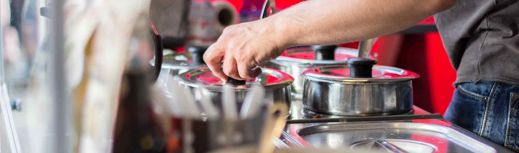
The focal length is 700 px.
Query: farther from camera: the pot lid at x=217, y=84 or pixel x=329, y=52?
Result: Looks like pixel x=329, y=52.
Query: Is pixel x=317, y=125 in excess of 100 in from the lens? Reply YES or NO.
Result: NO
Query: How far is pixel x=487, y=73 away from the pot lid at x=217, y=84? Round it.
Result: They're about 48 cm apart.
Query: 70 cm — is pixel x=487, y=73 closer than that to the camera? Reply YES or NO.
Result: NO
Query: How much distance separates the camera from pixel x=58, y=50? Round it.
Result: Pixel x=58, y=50 sits about 58 cm away.
